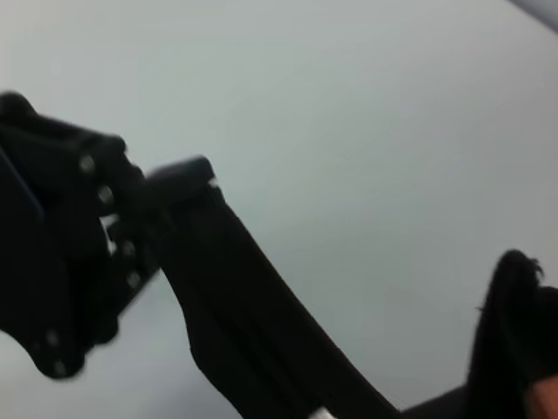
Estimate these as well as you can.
In this photo, of the surface at (x=152, y=385) and the surface at (x=32, y=131), the one closer to the camera is the surface at (x=32, y=131).
Of the surface at (x=396, y=32) and the surface at (x=209, y=403), the one in front from the camera's view is the surface at (x=209, y=403).
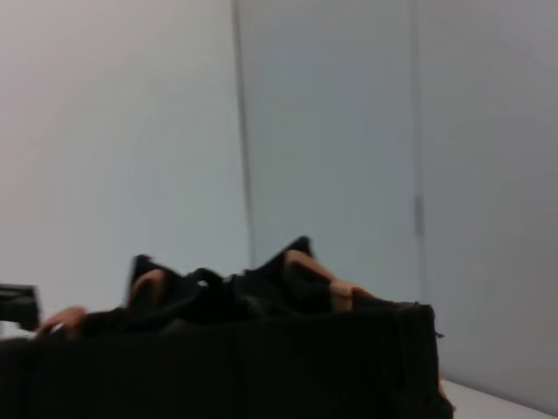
Of the surface at (x=336, y=107) and the surface at (x=268, y=155), the one in front from the camera's view is the surface at (x=336, y=107).
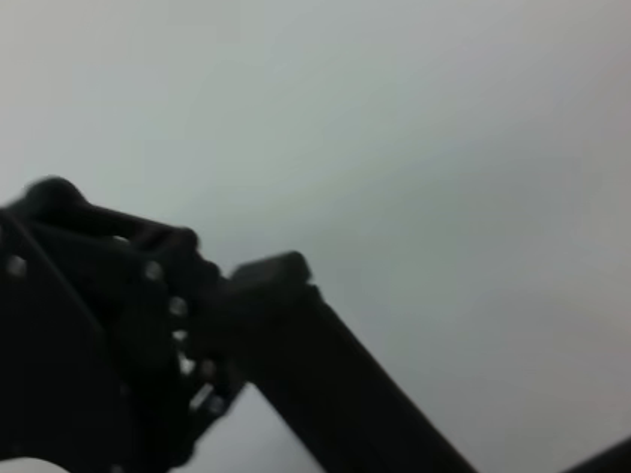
Of the surface at (x=535, y=323) and the surface at (x=65, y=170), the one in front from the camera's view is the surface at (x=535, y=323).
